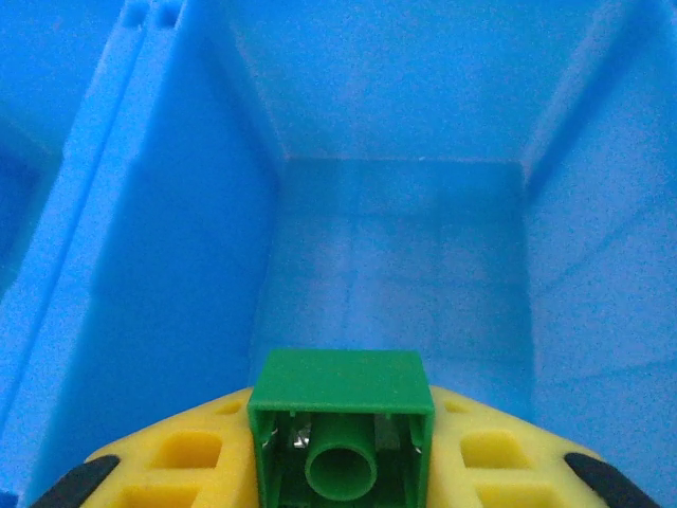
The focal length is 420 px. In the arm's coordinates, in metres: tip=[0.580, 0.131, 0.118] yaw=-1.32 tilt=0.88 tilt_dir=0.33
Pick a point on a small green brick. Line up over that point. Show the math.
Small green brick: pixel (342, 394)
Going straight down, the gripper lands at: (340, 412)
Gap right in the image: about 0.002 m
Gap up in the image: about 0.001 m
Image right, in the arm's axes = (cos(yaw), sin(yaw)) = (cos(-1.32), sin(-1.32)) = (0.248, -0.969)
Image up, in the arm's axes = (-sin(yaw), cos(yaw)) = (0.969, 0.248)
Move = gap right * image right + gap up * image up = 0.002 * (0.248, -0.969) + 0.001 * (0.969, 0.248) = (0.001, -0.002) m
Goal = tip + move = (0.580, 0.131) + (0.001, -0.002) = (0.581, 0.129) m
Distance to move = sqrt(0.001^2 + (-0.002)^2) = 0.002 m
Lined up before moving (within 0.02 m)? 0.002 < 0.02, so yes
